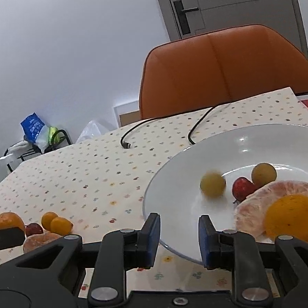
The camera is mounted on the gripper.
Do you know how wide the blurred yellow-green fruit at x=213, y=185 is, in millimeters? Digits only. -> 26
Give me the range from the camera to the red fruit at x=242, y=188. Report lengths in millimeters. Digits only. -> 231
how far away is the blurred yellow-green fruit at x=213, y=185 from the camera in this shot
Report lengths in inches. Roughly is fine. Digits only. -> 10
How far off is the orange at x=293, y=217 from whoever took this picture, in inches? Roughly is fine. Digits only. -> 6
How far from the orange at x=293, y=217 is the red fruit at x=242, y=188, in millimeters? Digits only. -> 76
